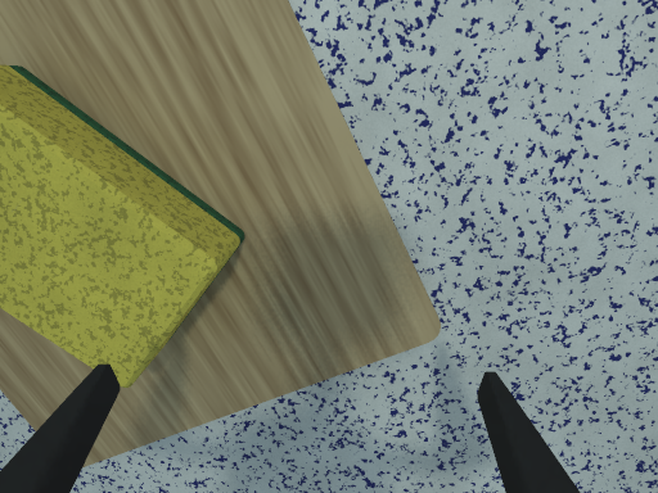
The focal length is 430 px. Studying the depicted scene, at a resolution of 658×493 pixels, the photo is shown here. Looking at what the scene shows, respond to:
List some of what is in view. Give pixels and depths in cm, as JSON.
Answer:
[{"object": "sponge", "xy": [97, 234], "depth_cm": 15.2}]

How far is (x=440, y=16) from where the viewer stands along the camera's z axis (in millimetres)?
153

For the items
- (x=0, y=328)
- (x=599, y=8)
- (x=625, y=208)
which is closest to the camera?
(x=599, y=8)

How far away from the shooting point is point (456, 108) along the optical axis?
16.2cm

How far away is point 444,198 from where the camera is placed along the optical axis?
174 mm

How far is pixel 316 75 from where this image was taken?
0.530 ft

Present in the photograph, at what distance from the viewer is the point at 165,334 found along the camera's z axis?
0.539 feet

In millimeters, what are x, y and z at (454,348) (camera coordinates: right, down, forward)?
(58, 47, 197)

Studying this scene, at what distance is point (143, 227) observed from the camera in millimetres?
149

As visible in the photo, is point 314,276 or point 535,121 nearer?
point 535,121

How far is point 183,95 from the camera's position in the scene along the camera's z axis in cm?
16.9

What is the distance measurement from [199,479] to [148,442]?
0.037 meters

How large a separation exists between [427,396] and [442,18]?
16.3cm

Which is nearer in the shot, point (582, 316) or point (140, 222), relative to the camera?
point (140, 222)

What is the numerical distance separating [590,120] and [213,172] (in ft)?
0.482

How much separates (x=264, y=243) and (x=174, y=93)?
7.0cm

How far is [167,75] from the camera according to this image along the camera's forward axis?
167 millimetres

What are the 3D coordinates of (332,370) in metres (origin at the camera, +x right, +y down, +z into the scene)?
(0.002, 0.060, 0.206)
